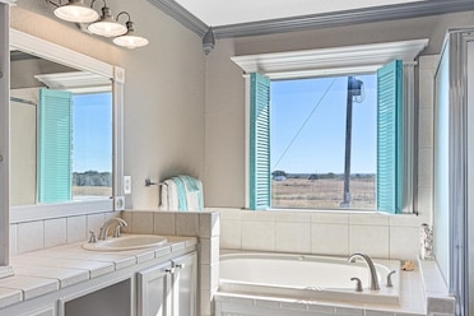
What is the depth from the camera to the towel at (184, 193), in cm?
340.9
